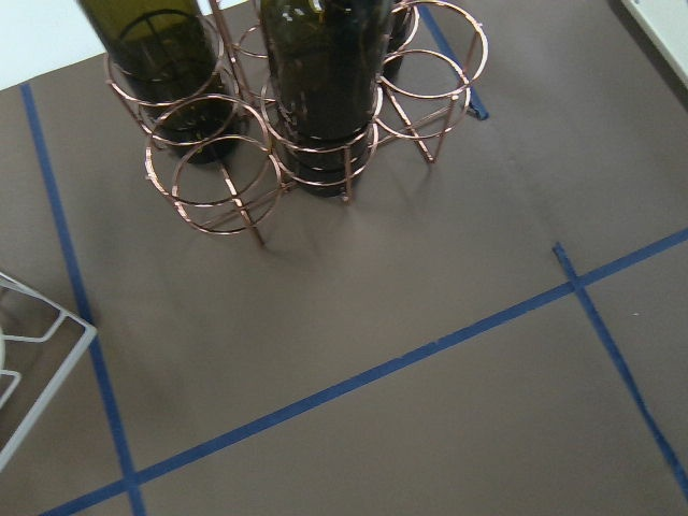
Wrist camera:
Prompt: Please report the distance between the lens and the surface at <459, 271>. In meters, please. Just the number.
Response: 0.441

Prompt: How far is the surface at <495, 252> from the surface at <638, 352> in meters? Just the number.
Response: 0.144

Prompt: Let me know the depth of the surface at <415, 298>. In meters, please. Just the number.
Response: 0.435

